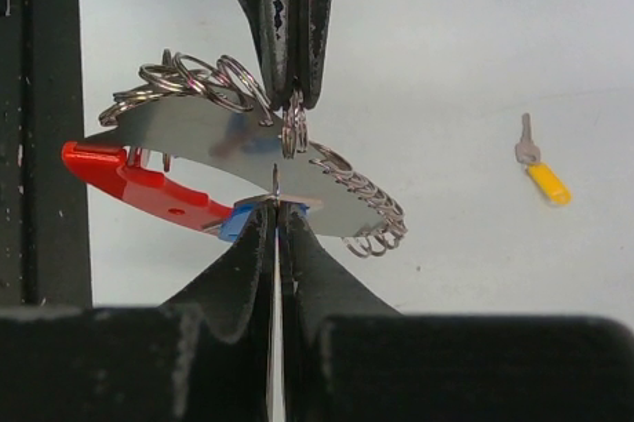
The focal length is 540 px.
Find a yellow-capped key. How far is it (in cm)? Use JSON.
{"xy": [528, 156], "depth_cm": 49.5}
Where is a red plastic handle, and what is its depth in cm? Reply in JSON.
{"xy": [105, 168], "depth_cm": 17.5}
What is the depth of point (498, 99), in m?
0.507
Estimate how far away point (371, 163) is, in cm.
44.7
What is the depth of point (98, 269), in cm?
36.6
